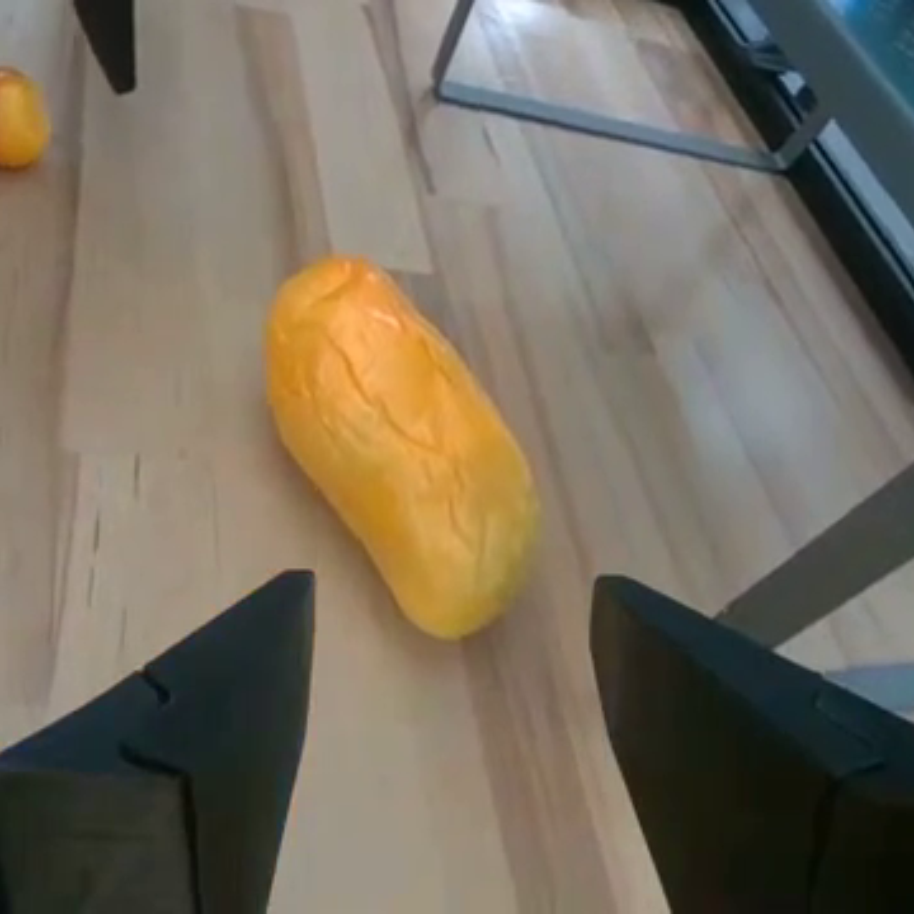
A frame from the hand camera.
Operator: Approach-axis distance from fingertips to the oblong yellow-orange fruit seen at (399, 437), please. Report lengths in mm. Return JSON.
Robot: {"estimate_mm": 110}
